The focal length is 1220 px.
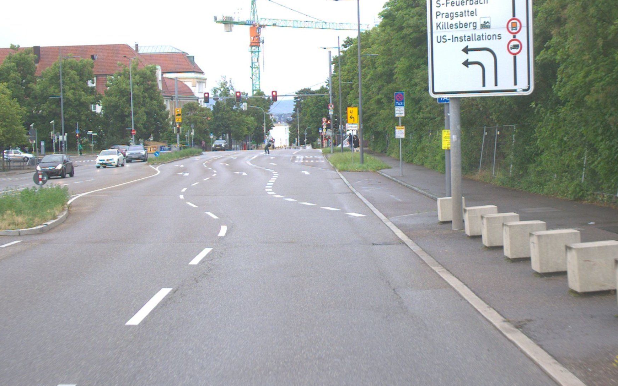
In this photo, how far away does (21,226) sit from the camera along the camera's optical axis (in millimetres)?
22937

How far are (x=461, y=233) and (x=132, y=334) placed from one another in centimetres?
1142

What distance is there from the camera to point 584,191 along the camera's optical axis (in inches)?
1153

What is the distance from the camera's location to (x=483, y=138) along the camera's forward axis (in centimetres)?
4869

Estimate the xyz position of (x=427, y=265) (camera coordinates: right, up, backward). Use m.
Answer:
(1.57, -0.95, -16.16)

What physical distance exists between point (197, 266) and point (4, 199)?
1253cm

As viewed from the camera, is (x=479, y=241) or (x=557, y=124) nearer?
(x=479, y=241)

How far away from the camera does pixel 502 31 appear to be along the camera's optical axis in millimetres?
21229

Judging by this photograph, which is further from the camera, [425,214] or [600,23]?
[425,214]

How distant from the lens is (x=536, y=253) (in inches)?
630

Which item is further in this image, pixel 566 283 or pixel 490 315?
pixel 566 283

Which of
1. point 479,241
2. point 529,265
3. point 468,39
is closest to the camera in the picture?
point 529,265

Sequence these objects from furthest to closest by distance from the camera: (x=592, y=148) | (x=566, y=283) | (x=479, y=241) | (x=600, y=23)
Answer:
(x=592, y=148) > (x=600, y=23) > (x=479, y=241) > (x=566, y=283)

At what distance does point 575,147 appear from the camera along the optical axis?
2939 centimetres

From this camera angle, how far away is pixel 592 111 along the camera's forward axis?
29.3 meters

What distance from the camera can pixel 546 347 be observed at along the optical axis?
927 centimetres

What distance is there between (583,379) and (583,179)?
21539mm

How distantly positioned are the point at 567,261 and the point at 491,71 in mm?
7983

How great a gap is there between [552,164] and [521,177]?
4.52 meters

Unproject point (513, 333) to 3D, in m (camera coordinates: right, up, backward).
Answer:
(1.72, -1.17, -10.24)

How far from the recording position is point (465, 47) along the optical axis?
852 inches

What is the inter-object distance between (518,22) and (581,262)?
31.5 feet

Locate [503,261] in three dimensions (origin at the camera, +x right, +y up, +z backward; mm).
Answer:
(2527, -881, -15817)
